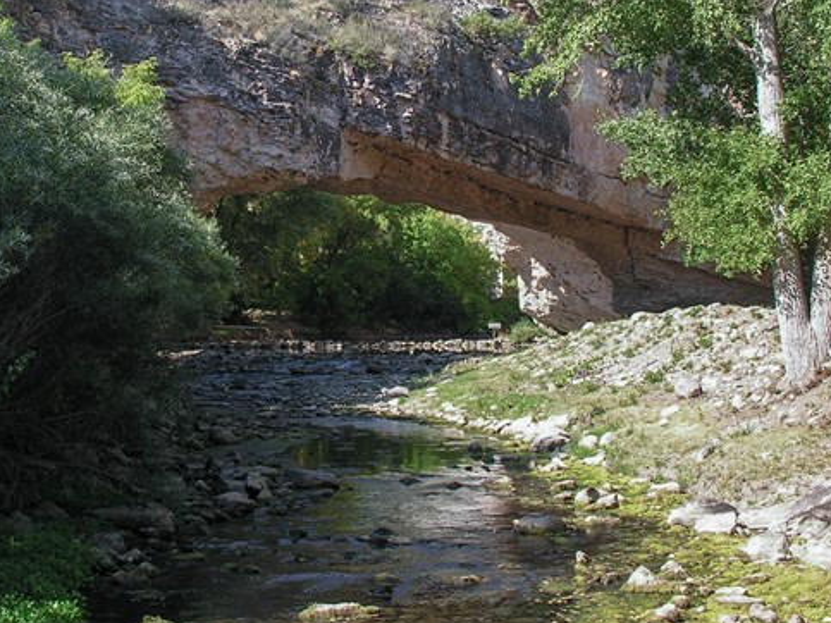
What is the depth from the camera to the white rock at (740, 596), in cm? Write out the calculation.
Edges: (714, 599), (761, 599)
True span across the line of sight ≈ 36.7 cm
Span in the image = 761 − 714 = 47 px
Focal length ≈ 1090 px
Depth = focal length × true span / span in the image = 1090 × 36.7 / 47 = 851.1 cm
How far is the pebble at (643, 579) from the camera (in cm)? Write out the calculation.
Edges: (625, 582), (659, 582)
True span across the line of sight ≈ 28.2 cm
Span in the image = 659 − 625 = 34 px
Depth = focal length × true span / span in the image = 1090 × 28.2 / 34 = 904.1 cm
